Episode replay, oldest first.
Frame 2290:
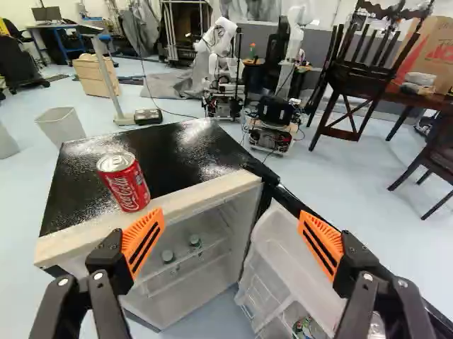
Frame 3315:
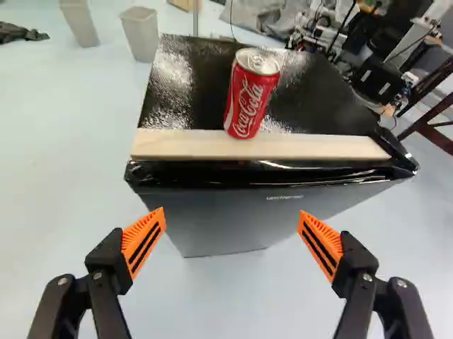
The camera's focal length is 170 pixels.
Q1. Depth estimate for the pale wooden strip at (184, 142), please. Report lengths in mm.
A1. 252 millimetres

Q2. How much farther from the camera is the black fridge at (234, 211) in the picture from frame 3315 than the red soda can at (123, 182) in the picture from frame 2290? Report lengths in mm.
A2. 68 millimetres

